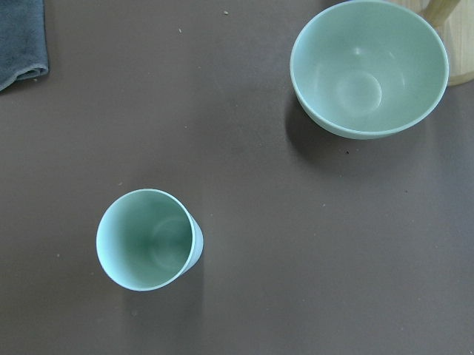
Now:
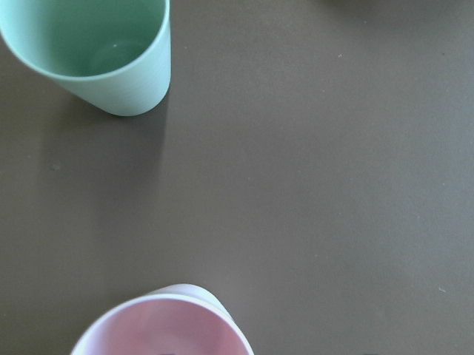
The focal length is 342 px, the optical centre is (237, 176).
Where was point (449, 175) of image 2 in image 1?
[423, 291]
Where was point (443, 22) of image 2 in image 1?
[403, 166]
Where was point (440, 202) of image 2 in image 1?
[419, 314]
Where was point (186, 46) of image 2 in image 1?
[212, 214]
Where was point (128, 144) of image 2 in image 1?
[180, 291]
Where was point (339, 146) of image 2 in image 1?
[332, 276]
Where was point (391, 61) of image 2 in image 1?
[364, 204]
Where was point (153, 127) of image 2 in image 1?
[195, 277]
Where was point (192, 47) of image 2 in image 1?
[216, 214]
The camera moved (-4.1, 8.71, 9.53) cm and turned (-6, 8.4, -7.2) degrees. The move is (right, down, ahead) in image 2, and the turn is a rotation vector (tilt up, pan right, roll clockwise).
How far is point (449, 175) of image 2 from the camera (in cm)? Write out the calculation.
Same point in image 1: (423, 291)
Lens distortion: small
Corrected for the turn = (423, 291) rotated by (6, -8.4, 7.2) degrees = (346, 264)
Shift in x = 346 - 449 = -103 px
Pixels from centre = 346 - 237 = 109 px
Depth = (focal length * move right - pixels from centre * move ahead) / shift = (342 * (-4.1) - 109 * 9.53) / (-103) = (-1402.2 - 1038.77) / (-103) = -2440.97 / (-103) = 23.7 cm
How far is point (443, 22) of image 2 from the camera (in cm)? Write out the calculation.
Same point in image 1: (403, 166)
Lens distortion: small
Corrected for the turn = (403, 166) rotated by (6, -8.4, 7.2) degrees = (348, 148)
Shift in y = 148 - 22 = 126 px
Pixels from centre = 148 - 176 = -28 px
Depth = (focal length * move down - pixels from centre * move ahead) / shift = (342 * 8.71 - (-28) * 9.53) / 126 = (2978.82 - (-266.84)) / 126 = 3245.66 / 126 = 25.8 cm
